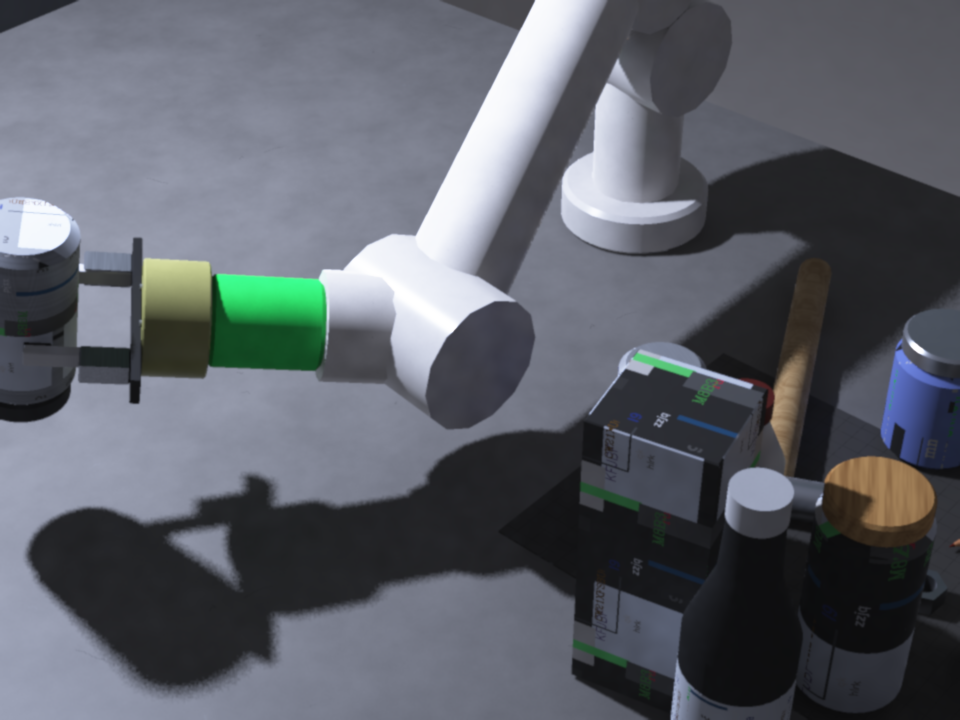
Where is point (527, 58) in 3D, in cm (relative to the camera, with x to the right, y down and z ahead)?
(3.2, -20.4, 112.5)

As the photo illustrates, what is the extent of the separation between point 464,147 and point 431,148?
367 mm

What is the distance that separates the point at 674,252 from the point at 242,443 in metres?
0.399

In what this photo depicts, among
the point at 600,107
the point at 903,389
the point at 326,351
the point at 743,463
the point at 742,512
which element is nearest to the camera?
the point at 742,512

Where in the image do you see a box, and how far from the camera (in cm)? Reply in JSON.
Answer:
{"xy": [654, 515], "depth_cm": 87.5}

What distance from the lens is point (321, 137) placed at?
1486 mm

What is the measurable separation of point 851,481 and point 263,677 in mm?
360

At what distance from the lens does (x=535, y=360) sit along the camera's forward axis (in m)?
1.225

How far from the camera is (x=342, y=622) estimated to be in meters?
1.016

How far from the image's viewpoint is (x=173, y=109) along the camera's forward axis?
152.6 centimetres

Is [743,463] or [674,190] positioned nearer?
[743,463]

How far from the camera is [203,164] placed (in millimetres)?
1448

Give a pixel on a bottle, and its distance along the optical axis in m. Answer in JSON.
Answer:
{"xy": [743, 614], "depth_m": 0.791}

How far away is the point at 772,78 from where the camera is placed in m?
2.981

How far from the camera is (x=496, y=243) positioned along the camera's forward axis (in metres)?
1.059

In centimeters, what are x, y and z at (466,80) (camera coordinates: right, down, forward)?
(-1.3, -26.4, 157.1)

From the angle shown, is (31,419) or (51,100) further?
(51,100)

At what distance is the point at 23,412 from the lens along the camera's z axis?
101.7 cm

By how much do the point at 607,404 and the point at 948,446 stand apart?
0.340m
